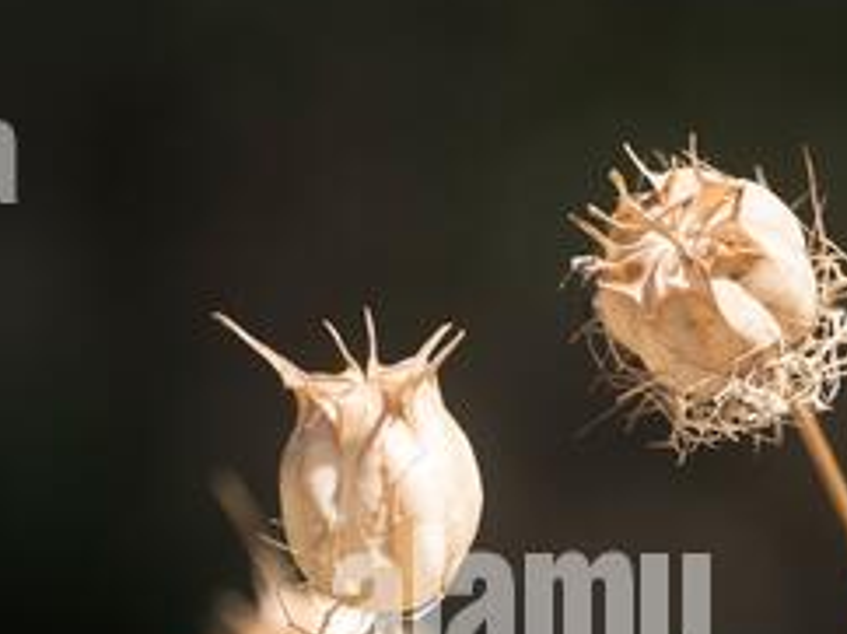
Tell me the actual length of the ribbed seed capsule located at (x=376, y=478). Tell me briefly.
Roughly 27 millimeters.
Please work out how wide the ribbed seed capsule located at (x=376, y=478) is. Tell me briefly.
The ribbed seed capsule located at (x=376, y=478): about 18 millimeters.
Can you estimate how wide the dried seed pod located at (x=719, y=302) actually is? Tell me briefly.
25 millimeters wide.
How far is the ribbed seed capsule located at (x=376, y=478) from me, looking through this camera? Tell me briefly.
Roughly 357 millimeters from the viewpoint.
